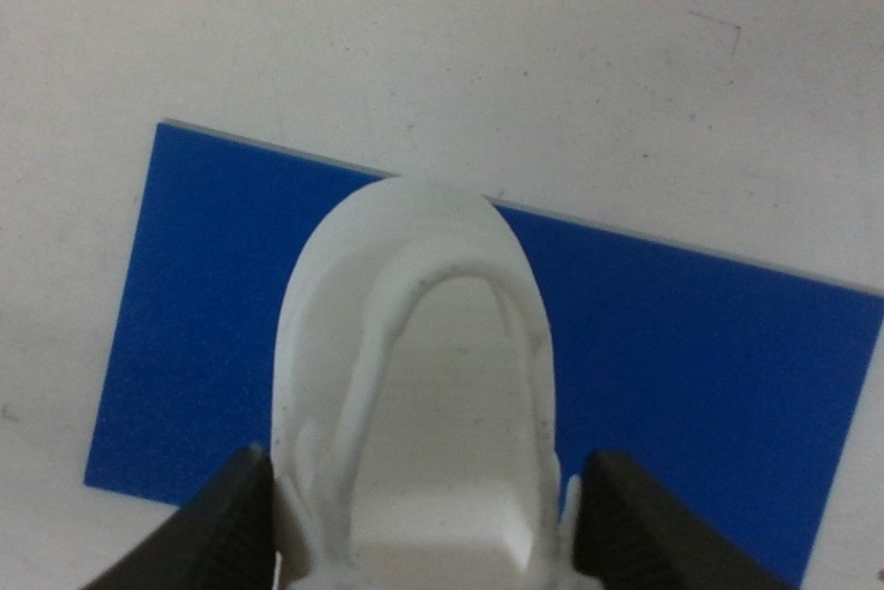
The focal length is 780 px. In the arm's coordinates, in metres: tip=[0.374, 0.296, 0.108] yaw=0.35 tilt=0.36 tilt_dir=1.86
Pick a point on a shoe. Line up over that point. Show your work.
Shoe: pixel (422, 396)
Going straight down, the gripper lands at: (407, 492)
Offset right in the picture ≈ 0.004 m
Offset up in the picture ≈ 0.017 m
Picture right, in the arm's axes = (cos(yaw), sin(yaw)) = (cos(0.35), sin(0.35)) = (0.939, 0.343)
Picture up, in the arm's axes = (-sin(yaw), cos(yaw)) = (-0.343, 0.939)
Move = offset right · picture right + offset up · picture up = 0.004 · (0.939, 0.343) + 0.017 · (-0.343, 0.939) = (-0.002, 0.017) m
Target = tip + move = (0.374, 0.296) + (-0.002, 0.017) = (0.372, 0.313) m
Length of the move = √((-0.002)² + 0.017²) = 0.017 m
Lined up to begin with (within 0.02 m)? 0.017 < 0.02, so yes
